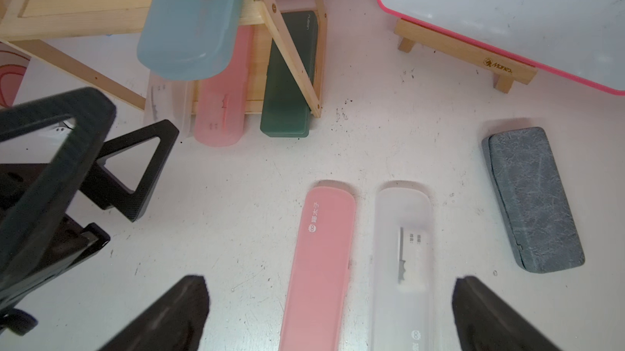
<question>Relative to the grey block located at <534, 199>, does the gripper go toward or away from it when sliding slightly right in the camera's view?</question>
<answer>toward</answer>
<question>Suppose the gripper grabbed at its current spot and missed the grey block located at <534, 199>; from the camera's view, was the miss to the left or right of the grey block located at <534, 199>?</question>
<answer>left</answer>
